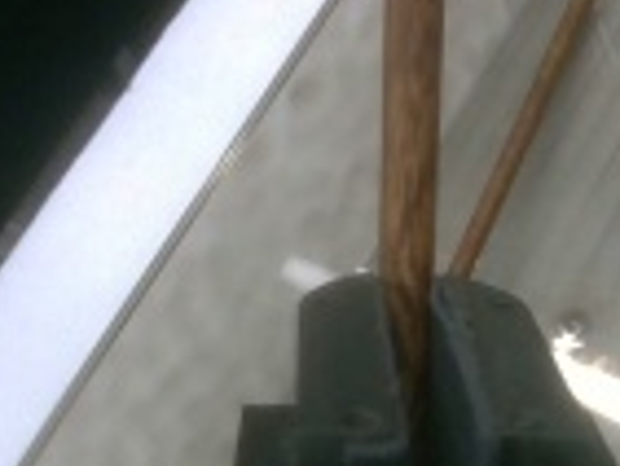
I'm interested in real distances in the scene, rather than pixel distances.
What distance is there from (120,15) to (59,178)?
9.1cm

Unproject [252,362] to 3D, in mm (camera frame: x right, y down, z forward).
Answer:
(-17, 39, 288)

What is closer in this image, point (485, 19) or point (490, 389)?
point (490, 389)

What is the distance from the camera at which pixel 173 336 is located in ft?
0.858

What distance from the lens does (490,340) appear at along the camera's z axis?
82 millimetres

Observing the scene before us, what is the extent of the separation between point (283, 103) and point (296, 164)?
20 millimetres

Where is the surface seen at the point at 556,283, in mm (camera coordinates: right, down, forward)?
(71, 15, 275)

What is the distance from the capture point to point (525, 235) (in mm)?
288

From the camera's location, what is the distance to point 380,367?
7.8cm

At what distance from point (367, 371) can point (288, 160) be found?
0.199 m

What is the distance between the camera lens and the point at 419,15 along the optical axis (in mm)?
83

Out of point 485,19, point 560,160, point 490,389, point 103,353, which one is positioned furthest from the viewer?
point 485,19

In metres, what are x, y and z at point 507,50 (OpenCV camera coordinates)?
(0.066, -0.061, 0.323)

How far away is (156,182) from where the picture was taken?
38.2cm

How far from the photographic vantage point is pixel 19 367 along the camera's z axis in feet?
1.206

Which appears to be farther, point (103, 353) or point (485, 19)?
point (485, 19)

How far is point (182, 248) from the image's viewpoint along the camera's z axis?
0.836 feet

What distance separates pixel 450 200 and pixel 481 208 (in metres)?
0.019

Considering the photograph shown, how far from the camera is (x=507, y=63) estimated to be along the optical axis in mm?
320

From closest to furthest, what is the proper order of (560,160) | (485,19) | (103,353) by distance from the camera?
(103,353) < (560,160) < (485,19)

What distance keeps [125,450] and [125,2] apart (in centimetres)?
26.4

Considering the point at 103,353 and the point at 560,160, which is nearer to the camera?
the point at 103,353

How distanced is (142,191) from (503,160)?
0.158m
